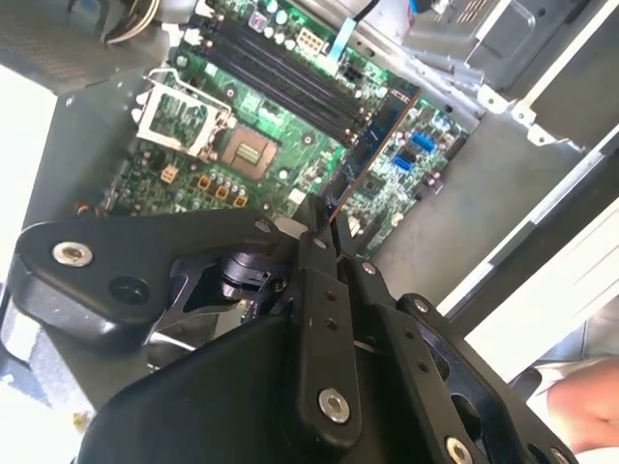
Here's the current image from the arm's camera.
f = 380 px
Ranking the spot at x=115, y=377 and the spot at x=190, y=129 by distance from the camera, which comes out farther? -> It's the spot at x=190, y=129.
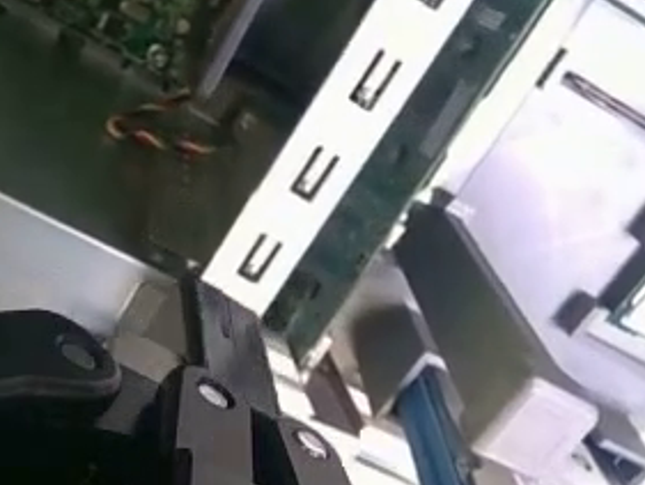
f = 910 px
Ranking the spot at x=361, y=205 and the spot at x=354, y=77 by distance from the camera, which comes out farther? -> It's the spot at x=361, y=205.
